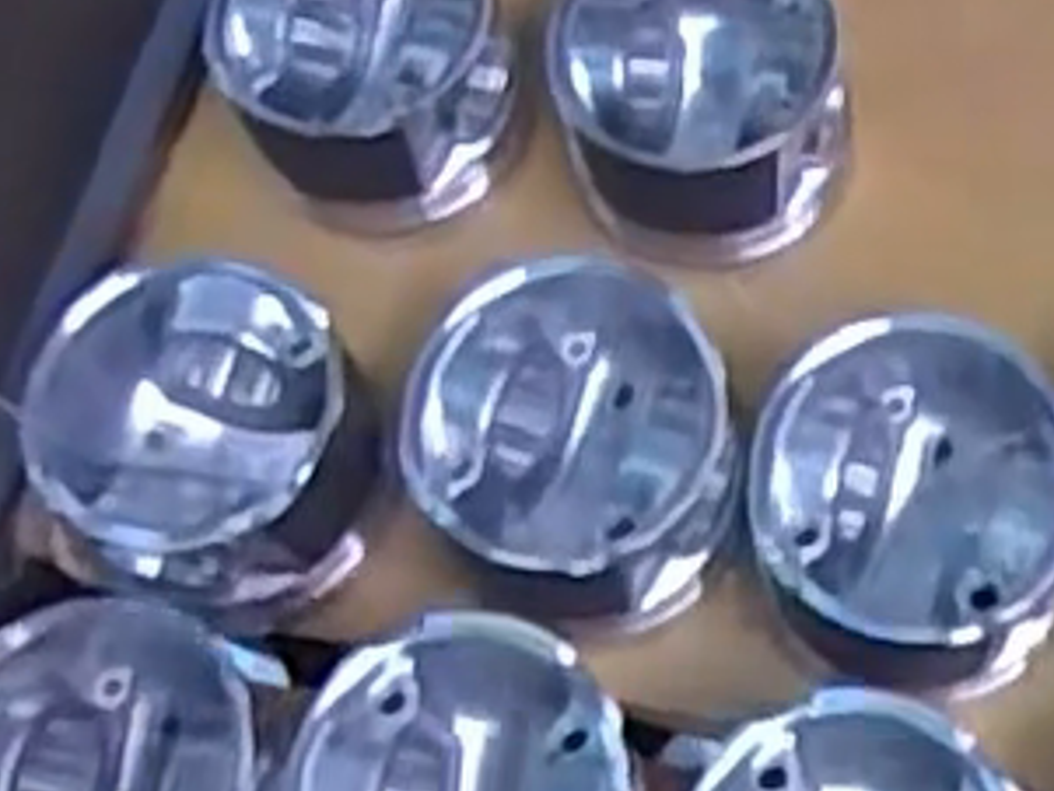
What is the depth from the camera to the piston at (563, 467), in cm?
63.8
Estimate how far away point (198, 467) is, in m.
0.60
